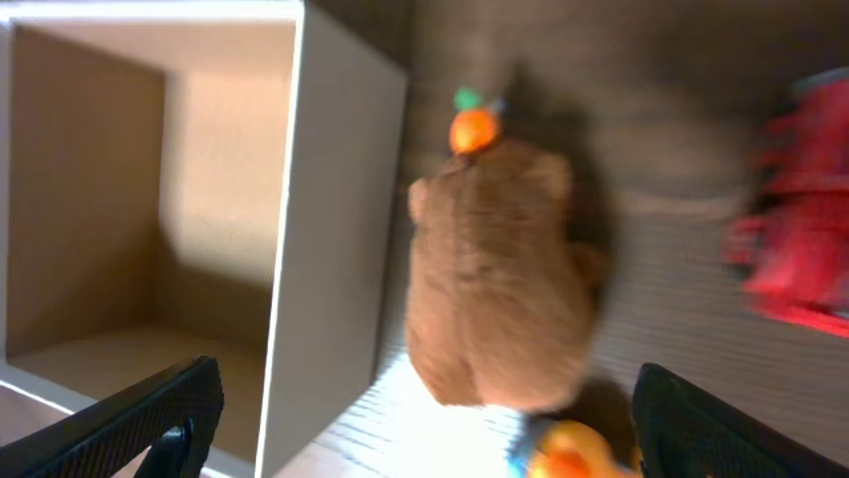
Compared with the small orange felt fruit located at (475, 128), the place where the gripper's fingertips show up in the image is lower.
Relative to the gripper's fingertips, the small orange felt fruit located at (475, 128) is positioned 22 millimetres to the right, 38 millimetres up and 110 millimetres forward.
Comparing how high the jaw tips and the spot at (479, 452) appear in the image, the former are higher.
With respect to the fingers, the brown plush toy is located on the right.
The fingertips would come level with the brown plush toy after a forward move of 62 millimetres.
